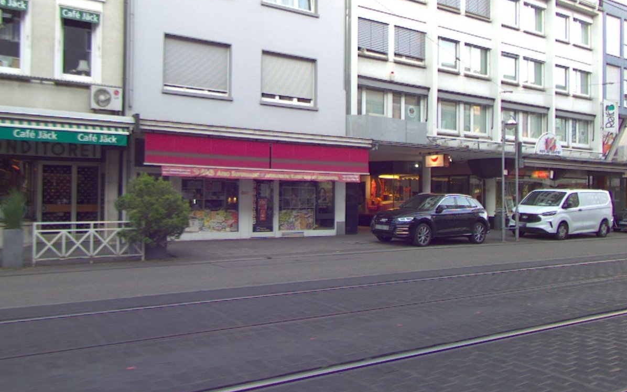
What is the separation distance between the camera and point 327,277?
8809mm

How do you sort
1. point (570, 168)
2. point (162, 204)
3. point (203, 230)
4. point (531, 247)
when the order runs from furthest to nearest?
point (570, 168) → point (203, 230) → point (531, 247) → point (162, 204)

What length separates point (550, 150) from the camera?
26.5 meters

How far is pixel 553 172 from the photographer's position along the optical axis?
2824 cm

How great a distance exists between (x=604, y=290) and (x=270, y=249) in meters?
8.21

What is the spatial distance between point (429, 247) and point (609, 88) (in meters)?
23.0

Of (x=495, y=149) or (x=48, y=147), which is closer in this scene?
(x=48, y=147)

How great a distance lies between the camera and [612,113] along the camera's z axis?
30.6 meters

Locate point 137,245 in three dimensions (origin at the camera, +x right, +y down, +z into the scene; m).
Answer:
(-4.21, 1.14, 12.02)

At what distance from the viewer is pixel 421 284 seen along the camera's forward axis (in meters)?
8.21

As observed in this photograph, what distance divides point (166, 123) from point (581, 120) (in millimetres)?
26309

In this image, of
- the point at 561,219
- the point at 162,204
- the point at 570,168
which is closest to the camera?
the point at 162,204

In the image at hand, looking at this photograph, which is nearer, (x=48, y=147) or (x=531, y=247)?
(x=48, y=147)

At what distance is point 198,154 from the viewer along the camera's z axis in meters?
15.2

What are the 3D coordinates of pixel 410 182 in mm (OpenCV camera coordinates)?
(5302, -739, 29463)

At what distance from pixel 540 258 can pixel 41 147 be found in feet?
42.7

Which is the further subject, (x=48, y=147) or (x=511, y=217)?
(x=511, y=217)

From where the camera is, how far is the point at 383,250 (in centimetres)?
1461

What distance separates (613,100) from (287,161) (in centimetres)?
2254

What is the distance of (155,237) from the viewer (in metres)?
12.1

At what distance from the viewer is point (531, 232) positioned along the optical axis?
71.8 ft

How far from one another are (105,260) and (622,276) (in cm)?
1012

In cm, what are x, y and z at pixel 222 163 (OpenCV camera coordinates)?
(-284, -96, 1566)
